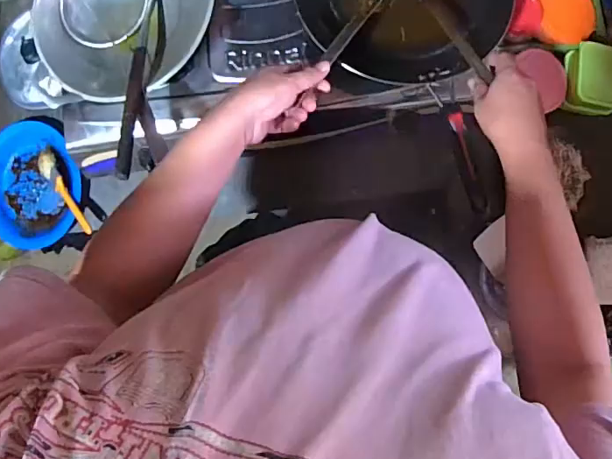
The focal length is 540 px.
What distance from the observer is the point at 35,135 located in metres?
0.898

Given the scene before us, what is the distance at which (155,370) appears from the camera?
0.266 m

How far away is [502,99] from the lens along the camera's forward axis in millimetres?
572

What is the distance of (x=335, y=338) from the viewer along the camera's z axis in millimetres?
325

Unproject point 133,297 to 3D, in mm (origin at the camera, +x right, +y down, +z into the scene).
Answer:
(-157, 64, 468)

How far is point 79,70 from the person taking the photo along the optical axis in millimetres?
760

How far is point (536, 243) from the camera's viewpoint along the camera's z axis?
0.504 m

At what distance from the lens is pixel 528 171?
0.524 meters

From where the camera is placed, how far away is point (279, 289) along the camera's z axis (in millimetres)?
348

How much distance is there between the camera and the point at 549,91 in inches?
32.63
